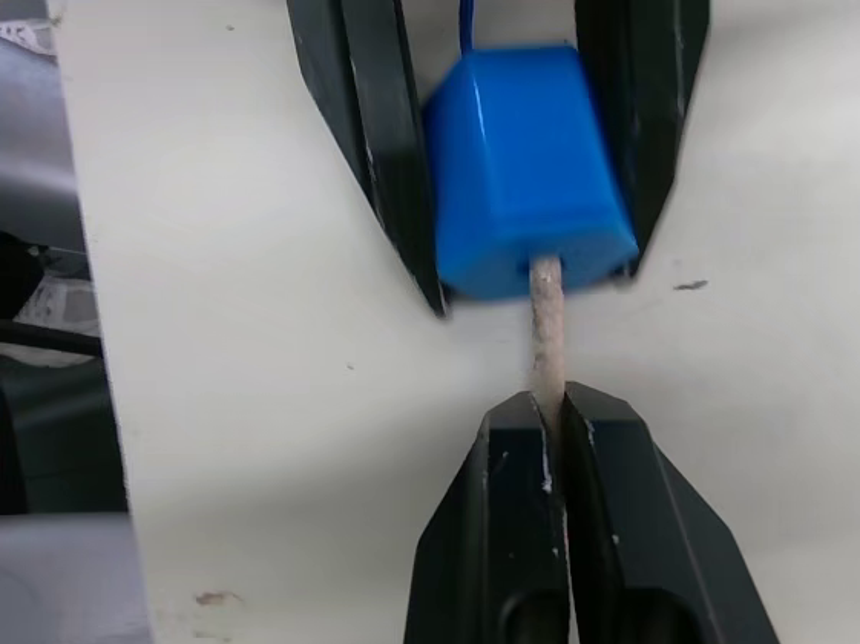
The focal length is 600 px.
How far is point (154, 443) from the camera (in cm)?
9.9
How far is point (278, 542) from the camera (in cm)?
9.7
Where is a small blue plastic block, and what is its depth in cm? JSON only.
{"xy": [523, 177], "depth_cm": 8.7}
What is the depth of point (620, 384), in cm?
10.3
